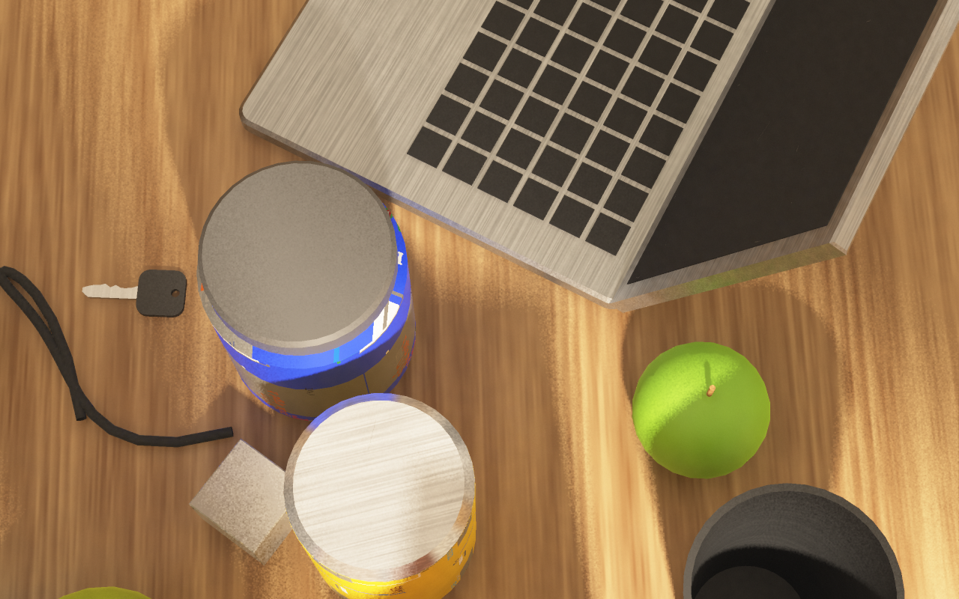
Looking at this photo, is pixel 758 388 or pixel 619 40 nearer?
pixel 758 388

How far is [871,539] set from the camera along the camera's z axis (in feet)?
2.015

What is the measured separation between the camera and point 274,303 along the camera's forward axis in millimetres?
634

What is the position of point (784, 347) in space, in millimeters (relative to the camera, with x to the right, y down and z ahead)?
(142, 22, 748)

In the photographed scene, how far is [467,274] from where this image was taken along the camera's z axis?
2.492 feet

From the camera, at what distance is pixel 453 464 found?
61.9 cm

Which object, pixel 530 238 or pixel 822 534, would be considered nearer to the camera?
pixel 822 534

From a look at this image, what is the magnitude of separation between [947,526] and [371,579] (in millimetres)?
276

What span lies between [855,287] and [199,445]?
314 mm

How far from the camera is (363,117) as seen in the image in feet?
2.531

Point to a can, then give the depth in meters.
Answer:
(383, 499), 0.615 meters

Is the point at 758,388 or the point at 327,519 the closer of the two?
the point at 327,519

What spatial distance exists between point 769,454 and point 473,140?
0.202 m

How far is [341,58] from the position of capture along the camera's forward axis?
781 millimetres

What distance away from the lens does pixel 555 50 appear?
0.781 meters

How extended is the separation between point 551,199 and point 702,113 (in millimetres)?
86

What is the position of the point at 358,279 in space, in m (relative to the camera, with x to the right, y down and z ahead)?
(-0.048, -0.008, 0.637)

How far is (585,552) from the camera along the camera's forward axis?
719mm
